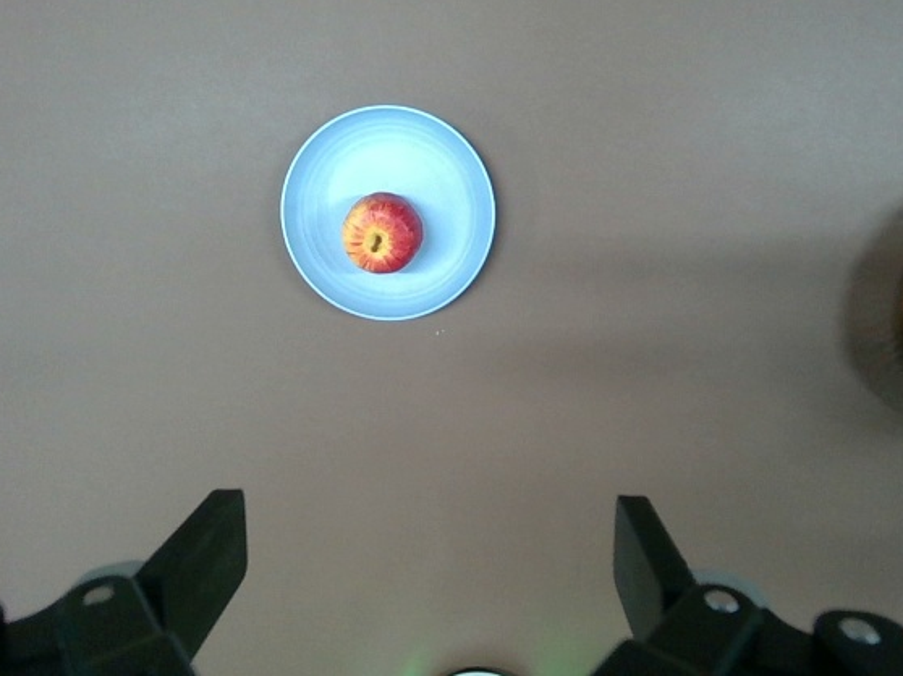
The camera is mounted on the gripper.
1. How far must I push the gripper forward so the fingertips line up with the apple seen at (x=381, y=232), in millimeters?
392
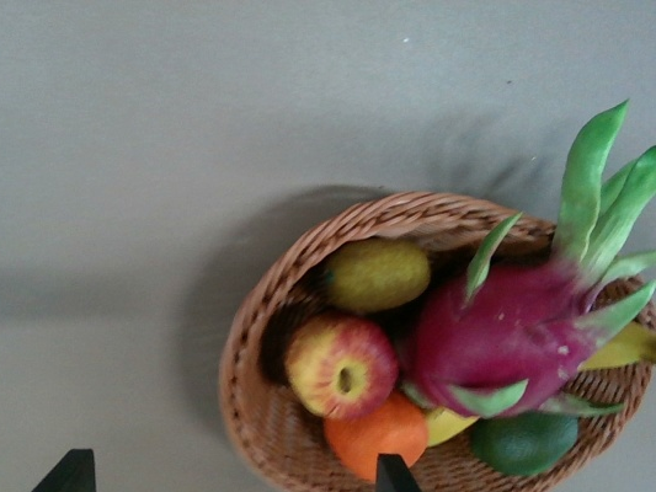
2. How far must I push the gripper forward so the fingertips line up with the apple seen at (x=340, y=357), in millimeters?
133
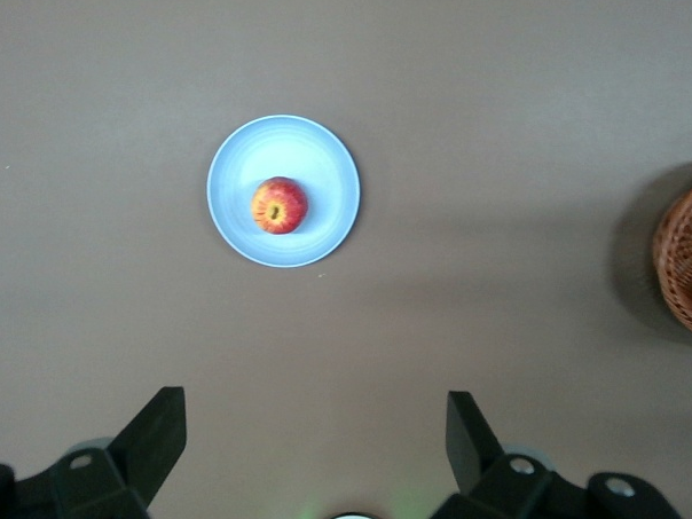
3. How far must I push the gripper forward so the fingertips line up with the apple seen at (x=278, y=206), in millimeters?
392
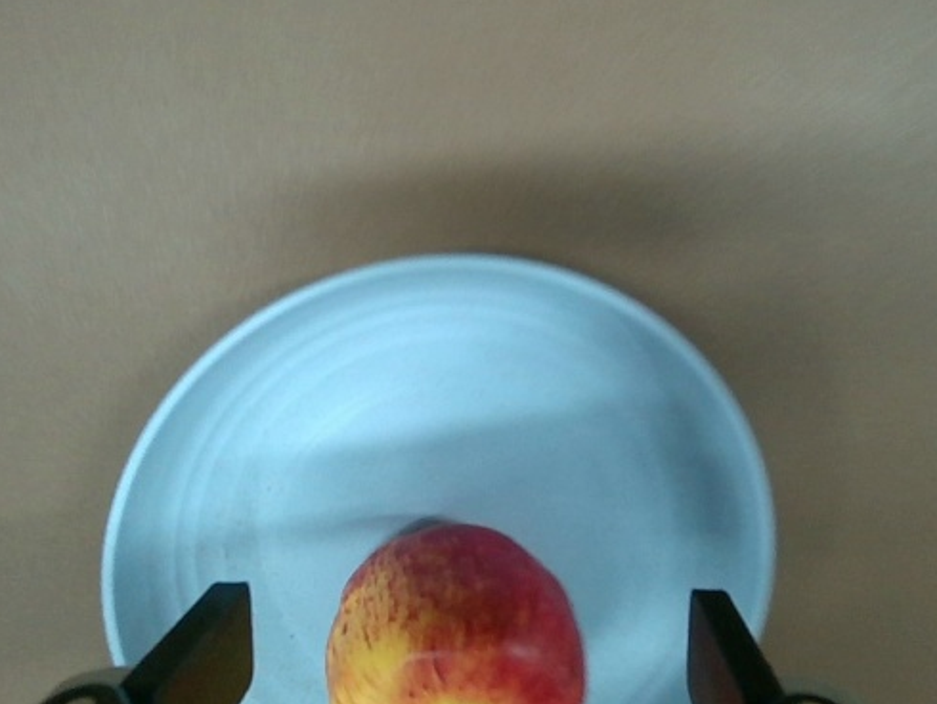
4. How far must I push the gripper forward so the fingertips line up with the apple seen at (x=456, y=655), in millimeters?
19
